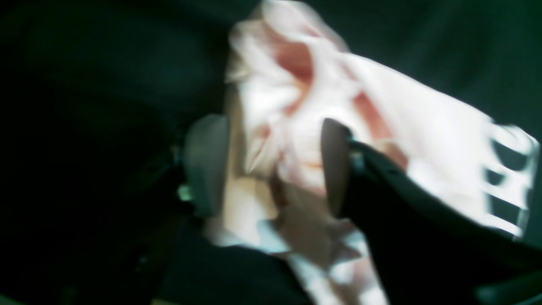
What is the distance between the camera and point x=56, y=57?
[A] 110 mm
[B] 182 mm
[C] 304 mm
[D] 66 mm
[B]
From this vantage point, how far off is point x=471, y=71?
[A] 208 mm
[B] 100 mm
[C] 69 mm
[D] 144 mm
[A]
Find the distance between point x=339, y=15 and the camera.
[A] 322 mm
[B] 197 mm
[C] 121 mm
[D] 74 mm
[B]
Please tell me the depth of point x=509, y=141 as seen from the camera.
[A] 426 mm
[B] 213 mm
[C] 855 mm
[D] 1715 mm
[B]
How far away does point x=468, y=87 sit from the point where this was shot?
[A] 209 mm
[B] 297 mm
[A]
